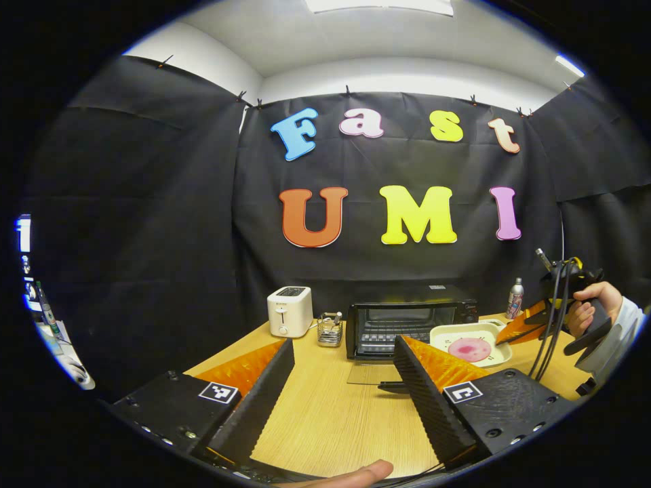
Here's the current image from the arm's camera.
Let me know whether the spot at (491, 257) is farther from the camera than 1.3 m. -> Nope.
What's the distance from my viewpoint to the spot at (445, 381)? Tell me briefly. -> Roughly 0.071 m.
What distance separates the spot at (402, 231) from the camera? Answer in a sentence. -> I'd estimate 0.857 m.
What depth would a depth sensor at the camera report for the spot at (324, 110)? Tell me briefly. -> Looks like 0.958 m.
I'd like to know how much farther the spot at (407, 245) is than the spot at (359, 312) from where the camera is. Answer in a sentence. -> The spot at (407, 245) is 0.346 m farther back.
depth from camera for the spot at (210, 224)
Answer in a sentence. -> The camera is 0.818 m from the spot at (210, 224).
